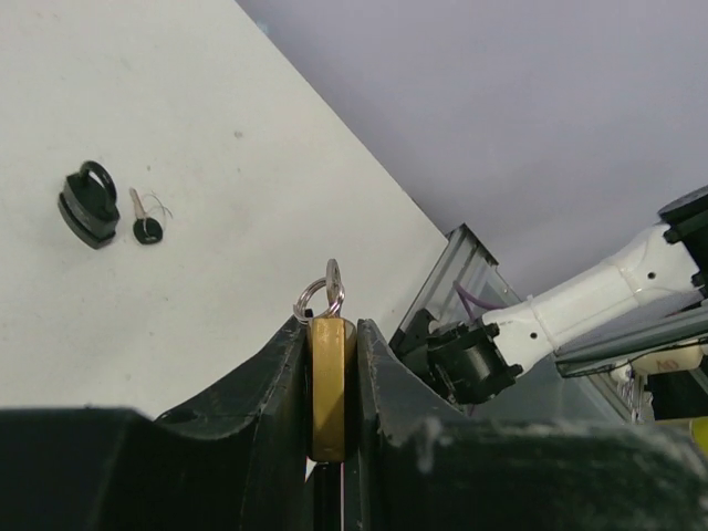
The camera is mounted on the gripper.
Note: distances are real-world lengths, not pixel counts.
The distance from the point at (370,354) to the point at (347,478) is 1.2 inches.
The actual distance between the point at (435,55) and the point at (354,263) is close to 12.2 inches.
Looking through the camera, the point at (354,263) is about 24.6 inches away.
Of the point at (246,322) and the point at (347,478), the one farther from the camera is the point at (246,322).
Relative to the camera, the point at (435,55) sits at a depth of 26.1 inches.
Measured from the camera, the point at (626,302) is 17.5 inches away.
The point at (370,354) is at a depth of 4.2 inches.
The actual distance between the point at (246,322) and the point at (626,302) is close to 14.7 inches.
